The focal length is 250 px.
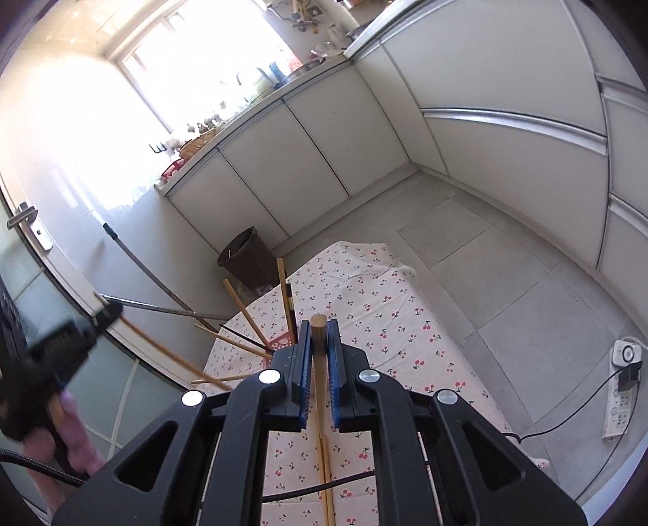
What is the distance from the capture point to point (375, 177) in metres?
1.28

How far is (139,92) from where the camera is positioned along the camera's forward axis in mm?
1237

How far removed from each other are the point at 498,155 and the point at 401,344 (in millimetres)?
592

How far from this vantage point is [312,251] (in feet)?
4.39

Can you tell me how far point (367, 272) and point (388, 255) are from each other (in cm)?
11.6

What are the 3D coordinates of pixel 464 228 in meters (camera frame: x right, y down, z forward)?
(0.535, -0.147, 0.806)

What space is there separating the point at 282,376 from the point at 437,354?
31.5cm

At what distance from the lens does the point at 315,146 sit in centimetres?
114.7

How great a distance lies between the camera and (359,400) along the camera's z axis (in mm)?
66

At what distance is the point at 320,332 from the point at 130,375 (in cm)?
64.8

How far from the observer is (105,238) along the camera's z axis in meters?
0.67

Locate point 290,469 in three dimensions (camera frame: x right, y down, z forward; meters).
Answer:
(-0.047, 0.319, 0.298)

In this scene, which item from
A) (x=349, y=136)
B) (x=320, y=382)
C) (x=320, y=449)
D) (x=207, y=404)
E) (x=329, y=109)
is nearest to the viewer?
(x=207, y=404)

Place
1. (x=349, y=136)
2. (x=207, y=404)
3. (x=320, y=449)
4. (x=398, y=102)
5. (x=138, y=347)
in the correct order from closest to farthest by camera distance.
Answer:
1. (x=207, y=404)
2. (x=320, y=449)
3. (x=138, y=347)
4. (x=398, y=102)
5. (x=349, y=136)

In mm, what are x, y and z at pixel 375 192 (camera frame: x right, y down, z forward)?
(313, -420, 1335)

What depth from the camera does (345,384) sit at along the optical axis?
0.07 meters

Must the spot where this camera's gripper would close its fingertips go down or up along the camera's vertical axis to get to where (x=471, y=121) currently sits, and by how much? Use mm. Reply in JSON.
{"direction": "up", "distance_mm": 458}

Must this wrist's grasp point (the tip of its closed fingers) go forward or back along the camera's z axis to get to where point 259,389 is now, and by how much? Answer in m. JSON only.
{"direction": "back", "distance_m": 0.064}

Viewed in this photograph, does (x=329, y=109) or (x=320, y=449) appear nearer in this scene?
(x=320, y=449)

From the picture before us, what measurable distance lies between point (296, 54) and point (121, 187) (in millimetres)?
1387

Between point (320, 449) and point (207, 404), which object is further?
point (320, 449)

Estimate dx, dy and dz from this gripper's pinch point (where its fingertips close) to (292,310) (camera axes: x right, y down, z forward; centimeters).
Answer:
(-4.3, 2.9, 25.0)

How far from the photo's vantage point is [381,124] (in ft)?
3.64

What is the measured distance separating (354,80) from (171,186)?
110.2 centimetres

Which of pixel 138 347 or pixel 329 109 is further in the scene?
pixel 329 109

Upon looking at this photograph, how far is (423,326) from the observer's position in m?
0.37

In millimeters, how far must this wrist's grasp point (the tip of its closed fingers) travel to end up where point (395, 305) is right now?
334
